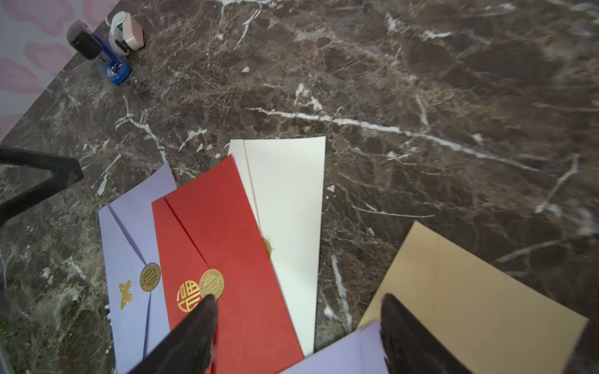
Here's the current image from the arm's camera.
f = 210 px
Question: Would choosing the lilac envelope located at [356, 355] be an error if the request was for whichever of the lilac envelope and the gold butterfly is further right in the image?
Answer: No.

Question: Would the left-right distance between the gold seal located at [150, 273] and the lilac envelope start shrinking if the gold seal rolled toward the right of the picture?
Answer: Yes.

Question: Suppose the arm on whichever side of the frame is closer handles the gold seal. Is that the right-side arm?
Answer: No.

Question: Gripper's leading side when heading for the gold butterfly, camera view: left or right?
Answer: Left.

